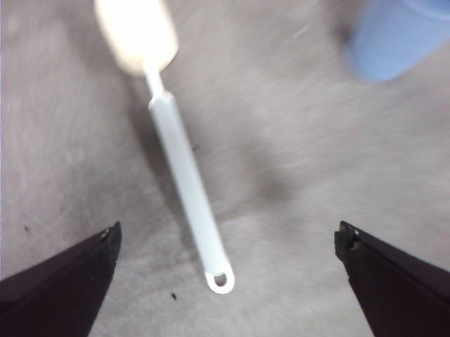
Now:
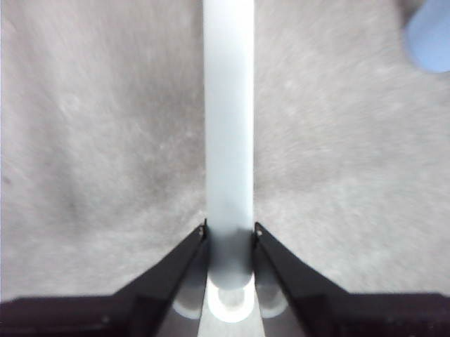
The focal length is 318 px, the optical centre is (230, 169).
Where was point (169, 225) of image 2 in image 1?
[175, 246]
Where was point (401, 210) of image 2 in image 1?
[378, 202]
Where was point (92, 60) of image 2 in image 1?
[90, 116]
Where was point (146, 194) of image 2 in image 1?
[151, 222]
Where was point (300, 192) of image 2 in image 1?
[286, 200]
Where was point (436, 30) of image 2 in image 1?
[375, 47]
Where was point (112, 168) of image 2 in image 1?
[118, 204]
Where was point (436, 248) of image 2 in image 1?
[416, 231]
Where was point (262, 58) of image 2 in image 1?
[234, 93]
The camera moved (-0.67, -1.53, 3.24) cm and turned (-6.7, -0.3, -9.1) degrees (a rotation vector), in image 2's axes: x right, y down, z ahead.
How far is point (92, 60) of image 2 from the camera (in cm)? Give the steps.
Same point in image 1: (90, 116)
Lens distortion: small
Corrected for the turn = (90, 116) rotated by (6.7, 0.3, 9.1) degrees = (101, 55)
Shift in x = 101 - 92 = 9 px, too small to triangulate
Estimated depth ≈ 24.2 cm
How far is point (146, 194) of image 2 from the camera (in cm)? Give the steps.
Same point in image 1: (151, 222)
Lens distortion: small
Corrected for the turn = (151, 222) rotated by (6.7, 0.3, 9.1) degrees = (149, 172)
Shift in y = 172 - 194 = -22 px
Pixels from centre = 172 - 169 = 3 px
Depth = (focal length × move down - pixels from centre × move ahead) / shift = (318 × (-1.53) - 3 × 3.24) / (-22) = (-486.54 - 9.72) / (-22) = -496.26 / (-22) = 22.6 cm
